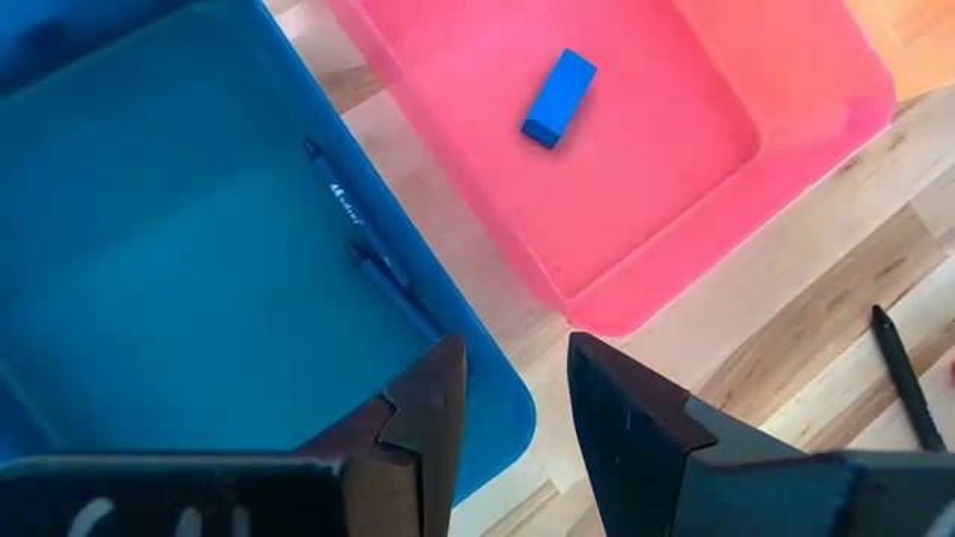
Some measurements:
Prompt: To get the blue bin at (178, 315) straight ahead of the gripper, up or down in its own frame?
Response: Down.

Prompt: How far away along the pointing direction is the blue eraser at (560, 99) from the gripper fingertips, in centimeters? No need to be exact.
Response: 17 cm.

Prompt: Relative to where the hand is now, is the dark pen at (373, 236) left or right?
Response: Left.

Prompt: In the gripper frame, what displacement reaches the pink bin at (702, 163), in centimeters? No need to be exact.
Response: 11 cm right, 2 cm up, 18 cm forward.

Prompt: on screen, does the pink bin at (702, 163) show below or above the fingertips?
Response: Above.

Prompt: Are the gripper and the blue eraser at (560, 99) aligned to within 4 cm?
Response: No.

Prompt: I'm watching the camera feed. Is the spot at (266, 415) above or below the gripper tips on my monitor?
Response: Below.

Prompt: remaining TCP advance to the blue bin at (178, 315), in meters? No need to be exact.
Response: 0.10 m.

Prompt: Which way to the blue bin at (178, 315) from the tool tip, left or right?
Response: Left.

